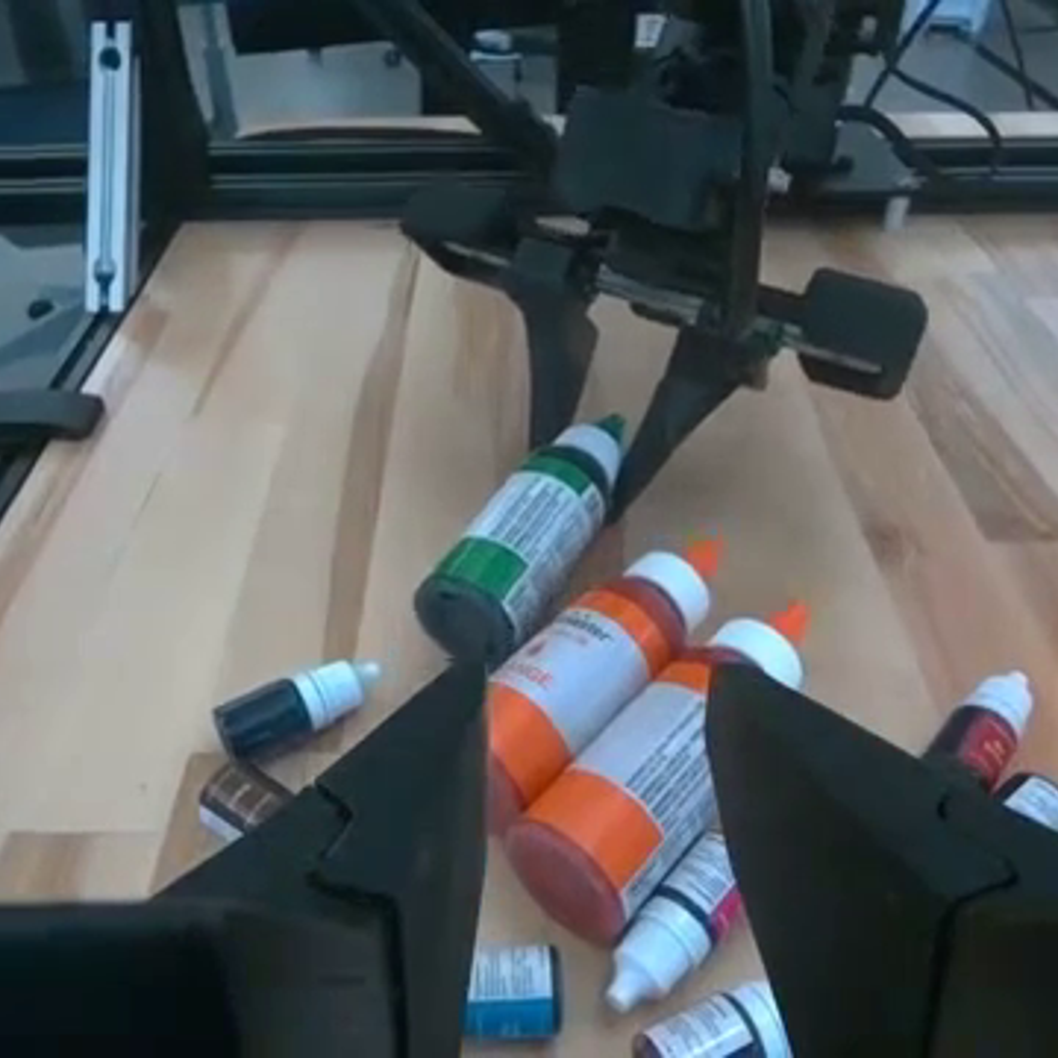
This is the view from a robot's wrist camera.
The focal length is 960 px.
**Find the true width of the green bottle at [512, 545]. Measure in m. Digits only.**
0.036

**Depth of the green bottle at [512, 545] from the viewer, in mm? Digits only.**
293

